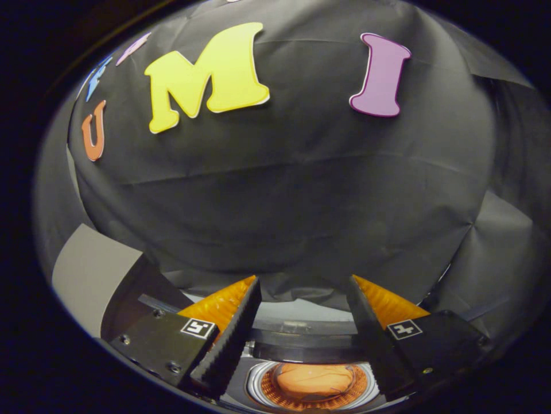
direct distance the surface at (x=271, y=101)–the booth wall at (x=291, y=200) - 31.7 cm
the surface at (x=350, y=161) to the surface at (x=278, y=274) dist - 74.3 cm
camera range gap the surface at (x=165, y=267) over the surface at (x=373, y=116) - 76.4 cm
